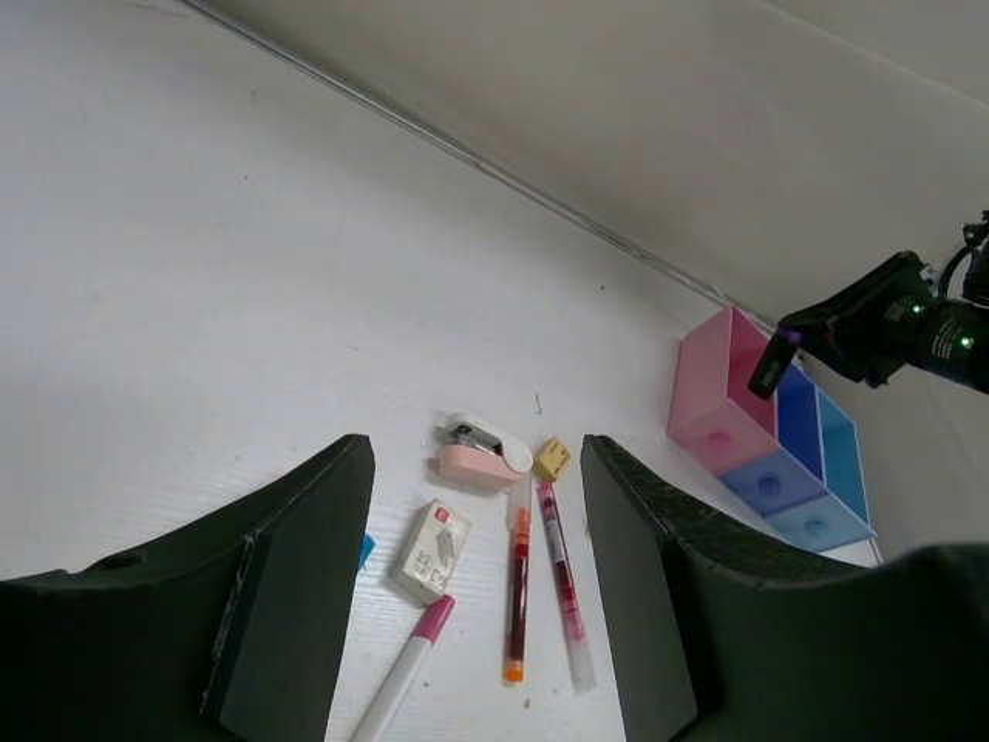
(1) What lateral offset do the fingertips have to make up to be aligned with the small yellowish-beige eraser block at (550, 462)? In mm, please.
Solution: Right 46 mm.
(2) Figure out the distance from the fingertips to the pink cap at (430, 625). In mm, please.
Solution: 229 mm.
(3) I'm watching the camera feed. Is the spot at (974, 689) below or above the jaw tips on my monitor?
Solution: Below.
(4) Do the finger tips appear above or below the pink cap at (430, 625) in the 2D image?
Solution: Above.
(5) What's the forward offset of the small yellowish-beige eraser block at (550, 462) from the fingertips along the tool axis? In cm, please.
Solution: 15.6 cm.
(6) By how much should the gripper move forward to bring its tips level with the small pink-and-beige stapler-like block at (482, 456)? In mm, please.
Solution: 132 mm.
